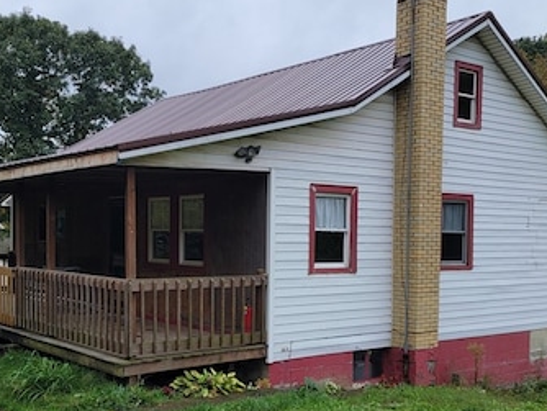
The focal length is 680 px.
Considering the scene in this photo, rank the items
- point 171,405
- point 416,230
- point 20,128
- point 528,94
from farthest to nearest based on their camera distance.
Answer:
1. point 20,128
2. point 528,94
3. point 416,230
4. point 171,405

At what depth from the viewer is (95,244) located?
15702 millimetres

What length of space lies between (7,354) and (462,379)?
7.91m

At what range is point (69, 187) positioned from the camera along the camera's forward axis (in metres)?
15.1

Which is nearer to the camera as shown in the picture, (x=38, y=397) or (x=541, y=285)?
(x=38, y=397)

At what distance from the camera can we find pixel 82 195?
15.9 m

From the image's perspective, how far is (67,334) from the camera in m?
10.2

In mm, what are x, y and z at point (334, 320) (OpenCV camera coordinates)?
(964, 1816, 10794)

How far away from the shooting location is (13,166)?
11042mm

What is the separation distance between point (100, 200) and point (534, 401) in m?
9.92

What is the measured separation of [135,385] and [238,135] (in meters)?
3.59

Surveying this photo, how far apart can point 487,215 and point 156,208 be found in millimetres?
6286

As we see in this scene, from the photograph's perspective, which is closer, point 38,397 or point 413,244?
point 38,397

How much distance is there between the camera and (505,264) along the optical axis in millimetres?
13265

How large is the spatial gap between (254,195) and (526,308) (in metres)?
6.45

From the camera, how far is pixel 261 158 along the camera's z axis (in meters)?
9.89

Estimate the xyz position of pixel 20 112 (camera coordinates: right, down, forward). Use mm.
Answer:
(-12935, -4757, 34678)

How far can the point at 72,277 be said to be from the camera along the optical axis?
9.94 meters

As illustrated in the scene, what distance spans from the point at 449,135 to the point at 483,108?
1.15 m

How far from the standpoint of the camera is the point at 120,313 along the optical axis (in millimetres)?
9002

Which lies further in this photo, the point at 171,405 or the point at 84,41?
the point at 84,41

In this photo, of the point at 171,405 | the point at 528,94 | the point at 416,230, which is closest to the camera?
the point at 171,405

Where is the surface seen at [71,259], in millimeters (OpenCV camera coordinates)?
(-4804, 1285, 16021)
